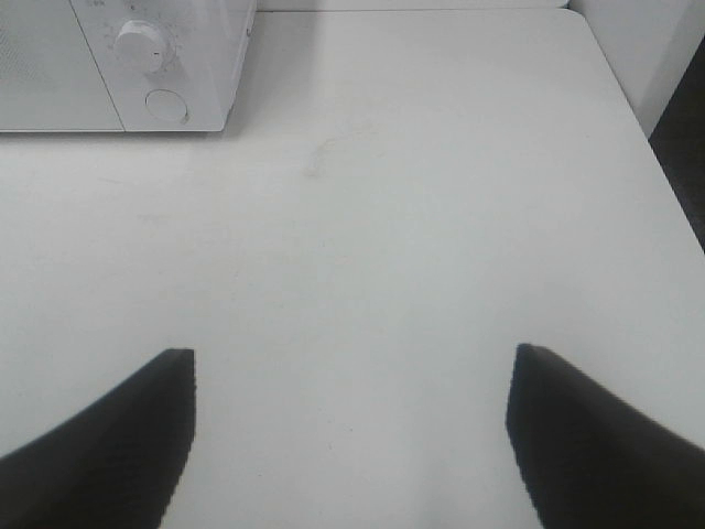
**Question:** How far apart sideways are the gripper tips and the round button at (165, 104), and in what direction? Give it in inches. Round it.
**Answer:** 6 in left

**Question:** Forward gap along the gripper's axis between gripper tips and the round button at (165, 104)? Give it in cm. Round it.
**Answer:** 38 cm

